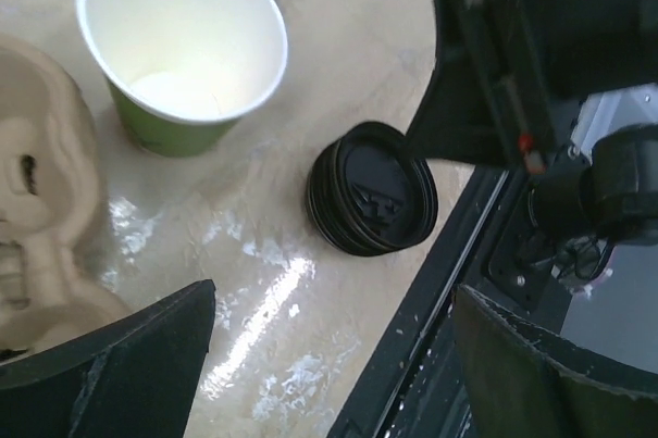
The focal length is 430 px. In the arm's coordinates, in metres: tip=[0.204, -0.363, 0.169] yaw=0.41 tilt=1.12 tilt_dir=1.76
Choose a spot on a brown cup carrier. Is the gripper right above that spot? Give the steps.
Brown cup carrier: at (51, 188)
Going straight down, the gripper lands at: (240, 305)
Error right in the picture ≈ -0.104 m
Error up in the picture ≈ 0.050 m
Picture right, in the arm's axes = (cos(yaw), sin(yaw)) = (cos(0.41), sin(0.41)) = (0.917, 0.399)
Picture up, in the arm's axes = (-sin(yaw), cos(yaw)) = (-0.399, 0.917)
Move = error right × picture right + error up × picture up = -0.104 × (0.917, 0.399) + 0.050 × (-0.399, 0.917) = (-0.115, 0.004) m
Goal = tip + move = (0.204, -0.363) + (-0.115, 0.004) = (0.089, -0.359) m
Length of the move = √((-0.115)² + 0.004²) = 0.115 m
Lined up (within 0.02 m)? 0.115 ≥ 0.02, so no
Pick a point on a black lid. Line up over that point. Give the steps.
Black lid: at (371, 202)
Going straight down, the gripper lands at: (240, 305)
Error right in the picture ≈ 0.077 m
Error up in the picture ≈ 0.071 m
Picture right, in the arm's axes = (cos(yaw), sin(yaw)) = (cos(0.41), sin(0.41)) = (0.917, 0.399)
Picture up, in the arm's axes = (-sin(yaw), cos(yaw)) = (-0.399, 0.917)
Move = error right × picture right + error up × picture up = 0.077 × (0.917, 0.399) + 0.071 × (-0.399, 0.917) = (0.042, 0.096) m
Goal = tip + move = (0.204, -0.363) + (0.042, 0.096) = (0.246, -0.267) m
Length of the move = √(0.042² + 0.096²) = 0.105 m
Lined up before moving (within 0.02 m)? 0.105 ≥ 0.02, so no
